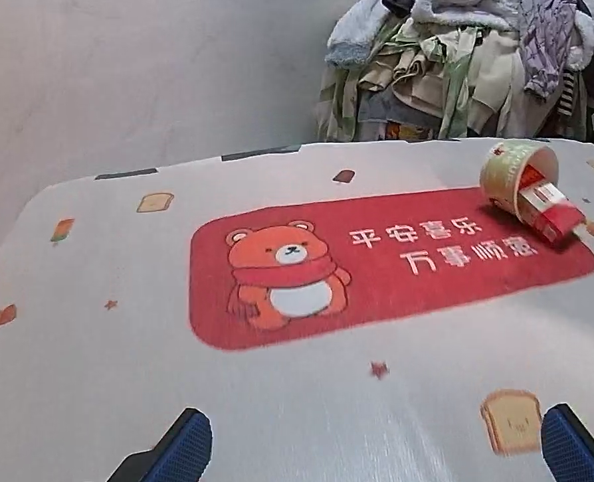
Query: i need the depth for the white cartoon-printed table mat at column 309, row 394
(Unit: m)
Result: I'd say 0.236 m.
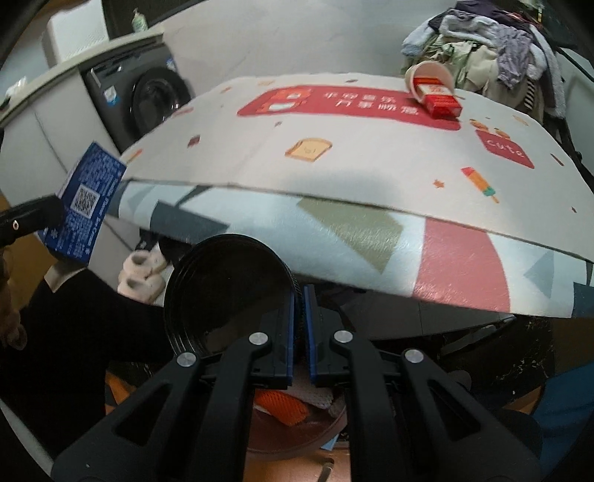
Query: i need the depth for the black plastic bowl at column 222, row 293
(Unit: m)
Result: I'd say 0.137 m.
